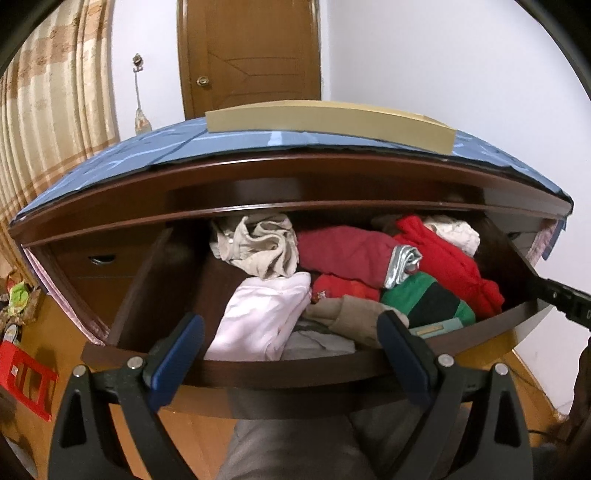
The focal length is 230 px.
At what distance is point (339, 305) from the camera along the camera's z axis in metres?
0.156

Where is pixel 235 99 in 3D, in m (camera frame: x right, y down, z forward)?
(-0.337, -0.977, 1.172)

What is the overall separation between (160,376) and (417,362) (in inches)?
3.61

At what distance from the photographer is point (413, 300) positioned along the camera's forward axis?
6.62 inches

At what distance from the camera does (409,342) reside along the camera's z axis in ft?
0.250

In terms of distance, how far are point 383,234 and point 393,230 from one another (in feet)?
0.103

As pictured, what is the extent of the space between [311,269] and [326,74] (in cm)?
165.3

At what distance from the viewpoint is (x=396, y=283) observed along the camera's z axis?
17.1cm

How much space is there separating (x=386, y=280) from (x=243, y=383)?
0.133 metres

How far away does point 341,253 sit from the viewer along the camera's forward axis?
0.193 metres

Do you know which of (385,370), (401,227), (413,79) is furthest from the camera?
(413,79)

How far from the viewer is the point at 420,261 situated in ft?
0.599

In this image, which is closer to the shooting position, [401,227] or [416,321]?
[416,321]

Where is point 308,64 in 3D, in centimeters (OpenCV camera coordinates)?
(14.4, -131.2, 115.9)

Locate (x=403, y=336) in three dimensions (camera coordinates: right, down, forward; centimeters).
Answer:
(4.8, 3.5, 8.1)

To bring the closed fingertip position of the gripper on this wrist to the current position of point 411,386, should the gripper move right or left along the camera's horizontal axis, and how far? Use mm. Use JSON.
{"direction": "right", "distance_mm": 46}

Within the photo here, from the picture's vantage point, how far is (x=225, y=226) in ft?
0.703

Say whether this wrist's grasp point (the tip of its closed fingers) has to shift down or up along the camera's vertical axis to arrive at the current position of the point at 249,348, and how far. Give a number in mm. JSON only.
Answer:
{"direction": "down", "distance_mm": 31}

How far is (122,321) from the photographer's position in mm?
107

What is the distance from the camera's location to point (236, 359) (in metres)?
0.136

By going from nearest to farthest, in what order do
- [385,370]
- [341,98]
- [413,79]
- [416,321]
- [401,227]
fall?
[385,370], [416,321], [401,227], [413,79], [341,98]

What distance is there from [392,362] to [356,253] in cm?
11.2

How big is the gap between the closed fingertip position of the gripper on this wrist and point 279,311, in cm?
4.2

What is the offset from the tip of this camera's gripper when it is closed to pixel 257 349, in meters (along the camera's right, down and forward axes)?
(-0.021, 0.030, 0.011)

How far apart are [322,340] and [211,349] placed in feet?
0.268

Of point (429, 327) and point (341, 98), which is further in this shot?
point (341, 98)

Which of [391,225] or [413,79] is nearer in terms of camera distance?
[391,225]
